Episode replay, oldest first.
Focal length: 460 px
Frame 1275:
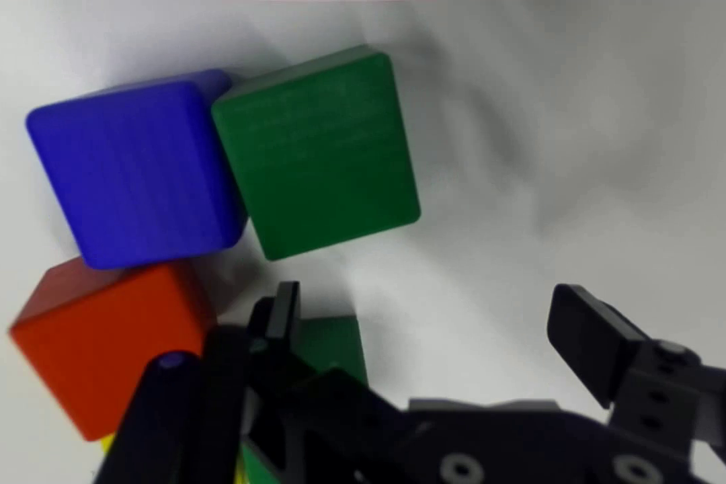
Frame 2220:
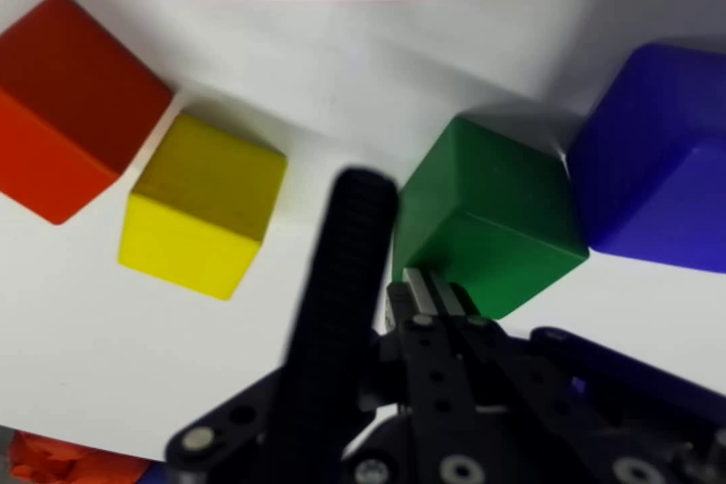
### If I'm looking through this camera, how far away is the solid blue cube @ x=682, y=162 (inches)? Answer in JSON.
{"value_in": 4.7}

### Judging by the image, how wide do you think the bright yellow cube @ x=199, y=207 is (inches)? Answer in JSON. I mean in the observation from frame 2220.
{"value_in": 1.9}

